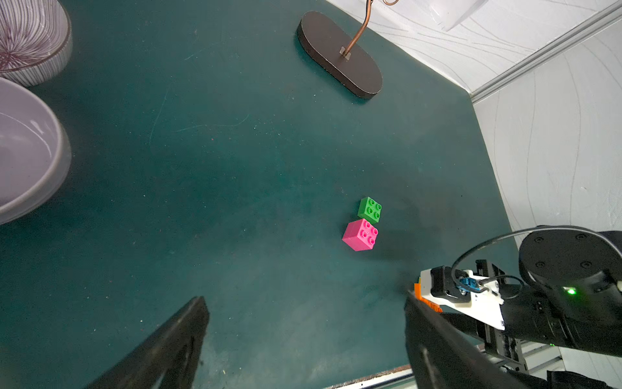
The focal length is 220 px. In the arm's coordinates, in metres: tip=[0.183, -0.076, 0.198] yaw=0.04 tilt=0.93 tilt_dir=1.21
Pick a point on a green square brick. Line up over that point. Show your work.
Green square brick: pixel (370, 208)
Where the gripper would land: (231, 289)
Offset right in the picture ≈ 0.205 m
Offset up in the picture ≈ 0.111 m
Picture right, in the arm's axes = (cos(yaw), sin(yaw)) = (cos(0.04), sin(0.04)) = (0.999, 0.040)
Picture up, in the arm's axes = (-sin(yaw), cos(yaw)) = (-0.040, 0.999)
Move = offset right · picture right + offset up · picture up = 0.205 · (0.999, 0.040) + 0.111 · (-0.040, 0.999) = (0.200, 0.119) m
Goal = tip + move = (0.183, -0.076) + (0.200, 0.119) = (0.383, 0.043) m
Length of the move = √(0.200² + 0.119²) = 0.233 m
Lined up before moving (within 0.02 m)? 0.233 ≥ 0.02, so no
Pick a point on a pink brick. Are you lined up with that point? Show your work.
Pink brick: pixel (361, 232)
Where the gripper would land: (231, 289)
Offset right in the picture ≈ 0.166 m
Offset up in the picture ≈ 0.068 m
Picture right, in the arm's axes = (cos(yaw), sin(yaw)) = (cos(0.04), sin(0.04)) = (0.999, 0.040)
Picture up, in the arm's axes = (-sin(yaw), cos(yaw)) = (-0.040, 0.999)
Move = offset right · picture right + offset up · picture up = 0.166 · (0.999, 0.040) + 0.068 · (-0.040, 0.999) = (0.163, 0.075) m
Goal = tip + move = (0.183, -0.076) + (0.163, 0.075) = (0.346, -0.001) m
Length of the move = √(0.163² + 0.075²) = 0.179 m
Lined up (within 0.02 m)? 0.179 ≥ 0.02, so no
